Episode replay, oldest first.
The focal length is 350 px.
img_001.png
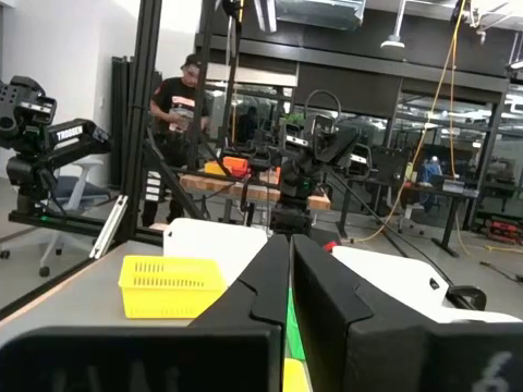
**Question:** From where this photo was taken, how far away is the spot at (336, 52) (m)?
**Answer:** 4.27 m.

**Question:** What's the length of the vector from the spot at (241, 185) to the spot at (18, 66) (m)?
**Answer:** 3.34 m.

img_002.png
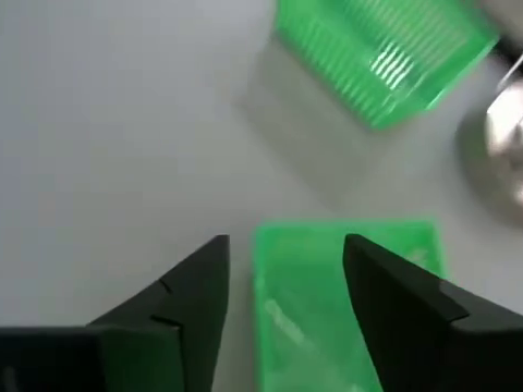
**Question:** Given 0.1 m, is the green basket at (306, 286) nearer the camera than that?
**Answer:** No.

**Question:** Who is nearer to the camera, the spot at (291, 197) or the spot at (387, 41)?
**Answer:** The spot at (291, 197).

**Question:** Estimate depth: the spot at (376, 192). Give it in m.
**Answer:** 0.27 m.

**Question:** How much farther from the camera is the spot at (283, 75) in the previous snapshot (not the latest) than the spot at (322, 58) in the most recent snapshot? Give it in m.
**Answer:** 4.06 m.

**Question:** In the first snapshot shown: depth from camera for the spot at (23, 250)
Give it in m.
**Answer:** 2.65 m.

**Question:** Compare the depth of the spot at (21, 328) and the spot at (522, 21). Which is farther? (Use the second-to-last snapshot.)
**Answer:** The spot at (522, 21).

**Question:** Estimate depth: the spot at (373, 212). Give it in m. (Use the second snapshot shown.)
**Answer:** 0.26 m.

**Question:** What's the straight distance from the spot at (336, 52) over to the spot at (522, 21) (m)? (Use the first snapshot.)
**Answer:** 2.03 m.

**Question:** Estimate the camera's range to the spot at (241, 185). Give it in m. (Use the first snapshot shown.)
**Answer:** 1.89 m.

